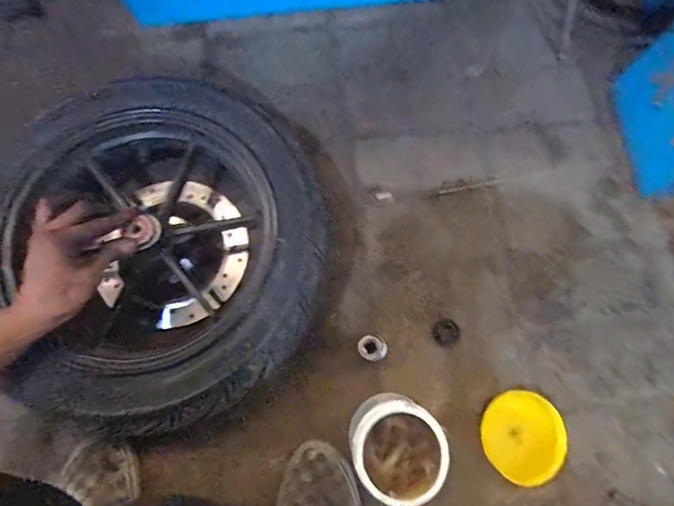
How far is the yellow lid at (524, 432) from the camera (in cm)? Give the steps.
Edges: (524, 389), (524, 487)
Real span ≈ 12.5 cm
Apparent span = 487 - 389 = 98 px
Focal length ≈ 380 px
Distance from the camera = focal length * real span / apparent span = 380 * 12.5 / 98 = 48.5 cm
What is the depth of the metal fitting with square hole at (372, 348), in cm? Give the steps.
Edges: (357, 348), (388, 348)
Real span ≈ 4.1 cm
Apparent span = 388 - 357 = 31 px
Distance from the camera = focal length * real span / apparent span = 380 * 4.1 / 31 = 50.3 cm
